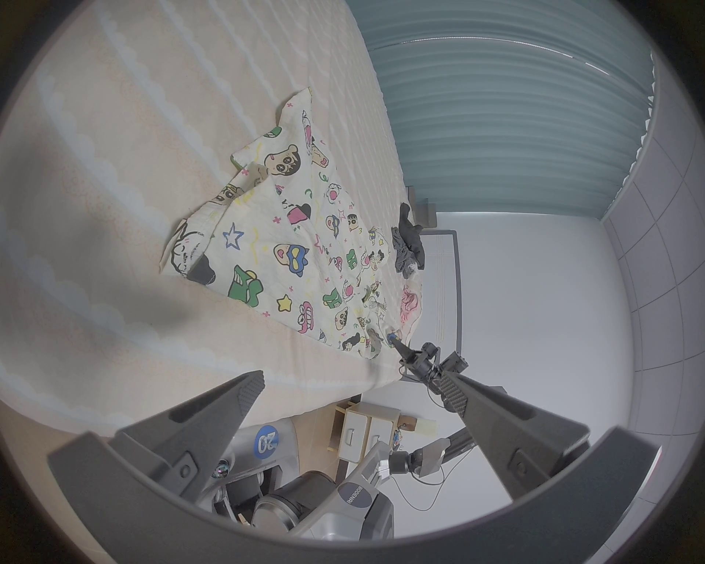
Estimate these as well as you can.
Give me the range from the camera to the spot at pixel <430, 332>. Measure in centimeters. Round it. 151 centimeters
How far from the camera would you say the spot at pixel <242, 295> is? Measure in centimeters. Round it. 16 centimeters
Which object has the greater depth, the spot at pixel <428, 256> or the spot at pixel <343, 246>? the spot at pixel <428, 256>
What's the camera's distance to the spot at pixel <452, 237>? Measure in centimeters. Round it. 180 centimeters
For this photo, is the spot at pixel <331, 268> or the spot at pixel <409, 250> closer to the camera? the spot at pixel <331, 268>
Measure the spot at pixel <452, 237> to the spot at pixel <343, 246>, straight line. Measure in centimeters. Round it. 178 centimeters
